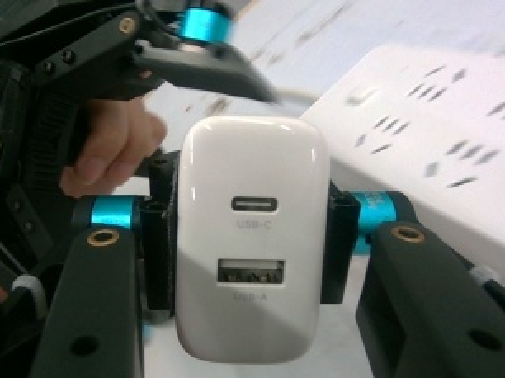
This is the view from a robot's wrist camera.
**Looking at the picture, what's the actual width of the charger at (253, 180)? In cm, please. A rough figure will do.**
About 3 cm.

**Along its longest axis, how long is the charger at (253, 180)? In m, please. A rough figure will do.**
Probably 0.06 m.

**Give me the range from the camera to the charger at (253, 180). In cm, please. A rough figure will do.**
The camera is 8 cm from the charger at (253, 180).

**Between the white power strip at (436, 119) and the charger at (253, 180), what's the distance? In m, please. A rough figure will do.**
0.13 m

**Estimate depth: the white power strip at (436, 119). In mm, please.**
Roughly 169 mm from the viewpoint.

